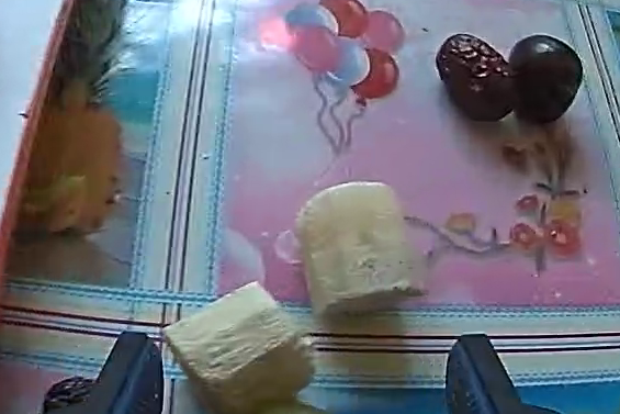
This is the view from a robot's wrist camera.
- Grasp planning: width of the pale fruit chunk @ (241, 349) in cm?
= 2.5
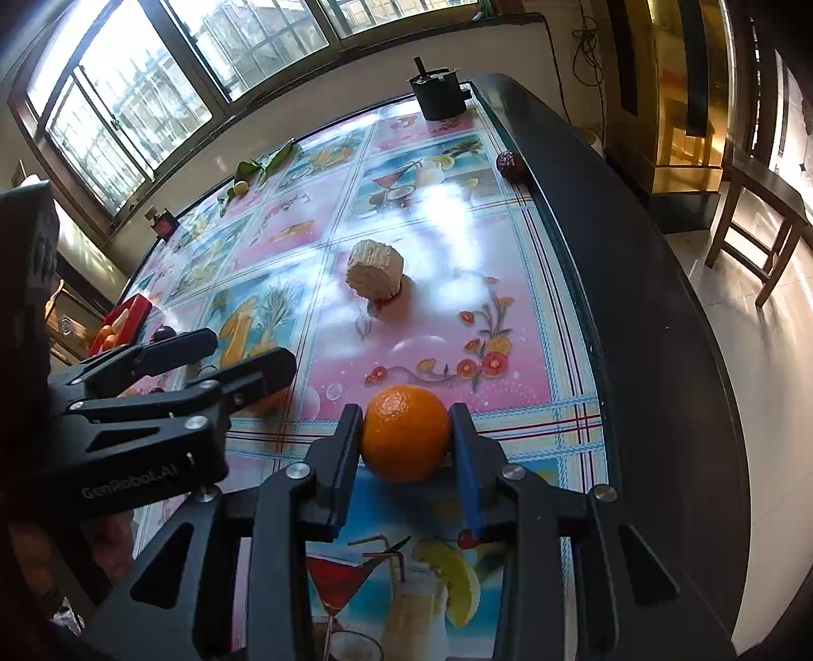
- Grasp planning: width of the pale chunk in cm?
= 2.9
